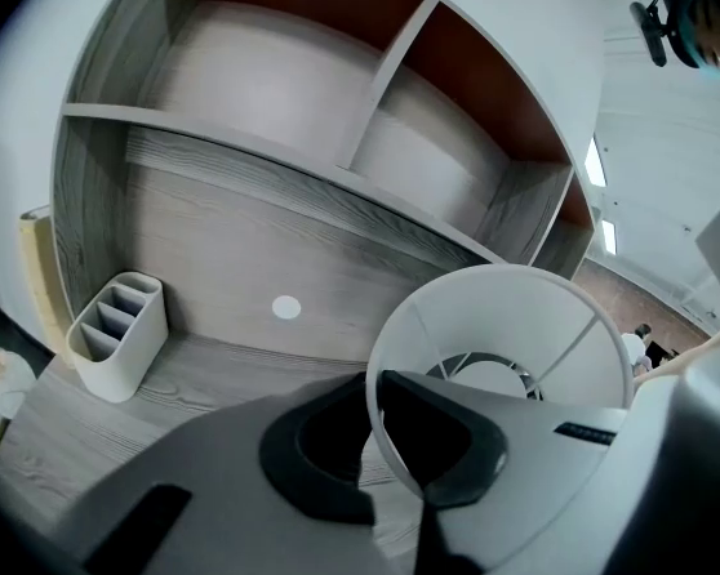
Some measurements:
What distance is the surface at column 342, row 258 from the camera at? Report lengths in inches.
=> The surface at column 342, row 258 sits about 12.1 inches away.
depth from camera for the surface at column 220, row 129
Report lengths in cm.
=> The camera is 9.4 centimeters from the surface at column 220, row 129.
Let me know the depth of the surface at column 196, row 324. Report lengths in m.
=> Around 0.298 meters.
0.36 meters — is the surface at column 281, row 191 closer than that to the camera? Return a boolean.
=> true
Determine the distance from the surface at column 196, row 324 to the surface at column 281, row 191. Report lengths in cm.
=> ~28.4 centimeters
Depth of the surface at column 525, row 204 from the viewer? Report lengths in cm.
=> Depth: 25.3 centimeters.
